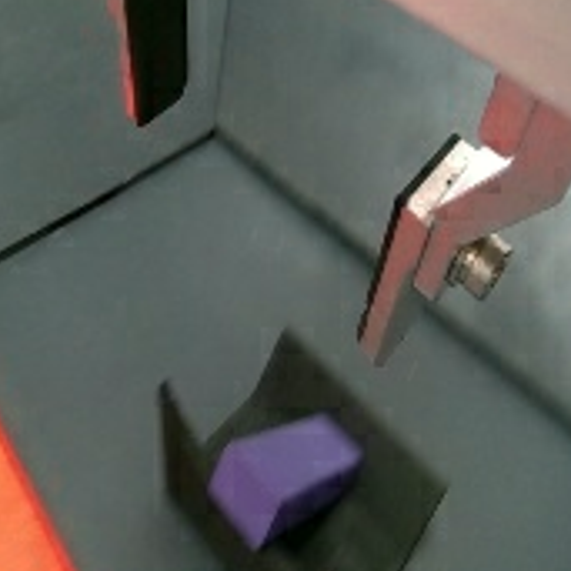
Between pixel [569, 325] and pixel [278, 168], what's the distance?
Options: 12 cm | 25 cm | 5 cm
25 cm
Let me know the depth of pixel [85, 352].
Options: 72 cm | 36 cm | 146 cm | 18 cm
36 cm
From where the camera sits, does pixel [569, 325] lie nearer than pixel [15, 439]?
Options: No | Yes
No
